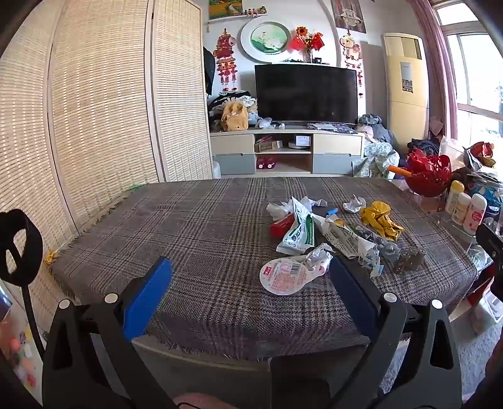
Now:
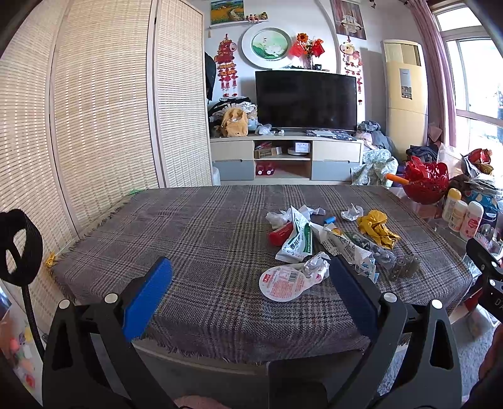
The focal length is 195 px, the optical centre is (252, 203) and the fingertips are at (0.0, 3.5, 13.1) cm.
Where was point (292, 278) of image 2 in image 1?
[294, 271]
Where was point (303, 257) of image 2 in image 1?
[305, 249]
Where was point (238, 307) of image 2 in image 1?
[238, 301]
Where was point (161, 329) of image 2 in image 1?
[160, 325]
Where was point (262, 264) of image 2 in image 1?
[262, 257]
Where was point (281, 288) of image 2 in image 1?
[282, 281]
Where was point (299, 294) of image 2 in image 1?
[301, 287]
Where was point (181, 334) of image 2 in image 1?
[180, 330]
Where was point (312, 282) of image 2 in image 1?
[314, 274]
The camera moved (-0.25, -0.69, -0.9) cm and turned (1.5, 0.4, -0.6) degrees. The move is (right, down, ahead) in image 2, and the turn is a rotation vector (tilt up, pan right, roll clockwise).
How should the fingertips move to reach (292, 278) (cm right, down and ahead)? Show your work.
Match in image 1: (294, 271)
Lens distortion: small
Without the rotation = (294, 271) rotated by (-1.5, -0.4, 0.6) degrees = (292, 277)
Shift in y = 277 - 278 = -1 px, too small to triangulate
Depth by eye ≈ 26.9 cm
Right of the camera ≈ 6.0 cm
Down from the camera ≈ 11.2 cm
Offset = (right, down, depth) - fingertips = (6.0, 11.2, 26.9) - (0.0, 3.5, 13.1) = (6.0, 7.7, 13.8) cm
Would the fingertips close on that exact spot? no
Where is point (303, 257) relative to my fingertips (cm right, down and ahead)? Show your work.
Match in image 1: (305, 249)
Lens distortion: small
Without the rotation = (305, 249) rotated by (-1.5, -0.4, 0.6) degrees = (303, 255)
Shift in y = 255 - 257 = -2 px, too small to triangulate
Depth by eye ≈ 31.2 cm
Right of the camera ≈ 8.8 cm
Down from the camera ≈ 9.3 cm
Offset = (right, down, depth) - fingertips = (8.8, 9.3, 31.2) - (0.0, 3.5, 13.1) = (8.8, 5.8, 18.1) cm
Would the fingertips close on that exact spot? no
